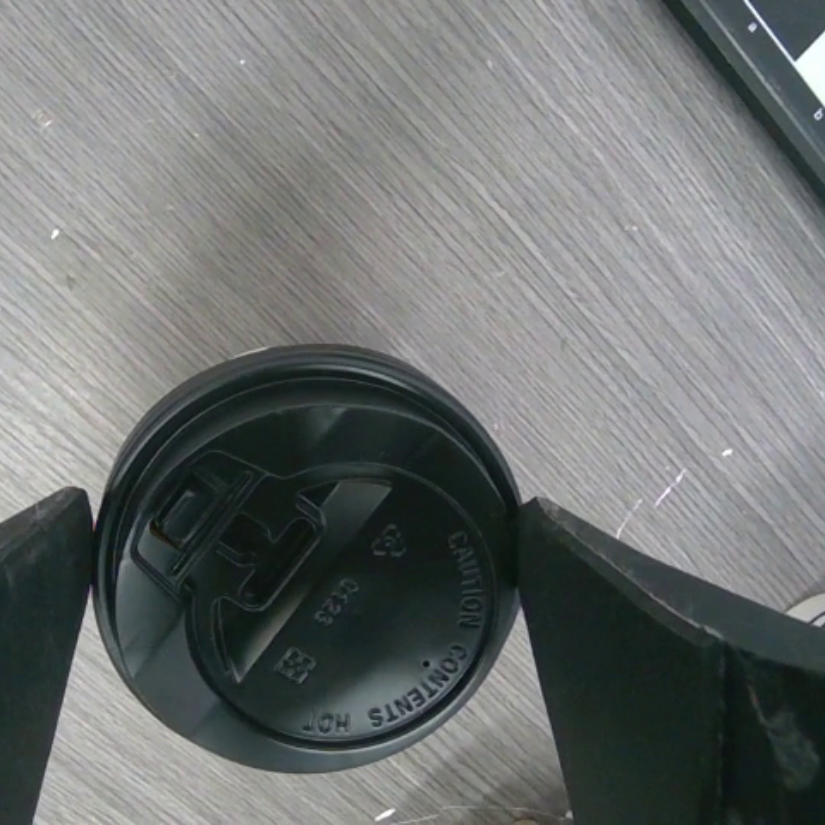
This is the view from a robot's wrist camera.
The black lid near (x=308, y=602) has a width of 3.0 inches.
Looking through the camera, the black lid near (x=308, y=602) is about 5.5 inches away.
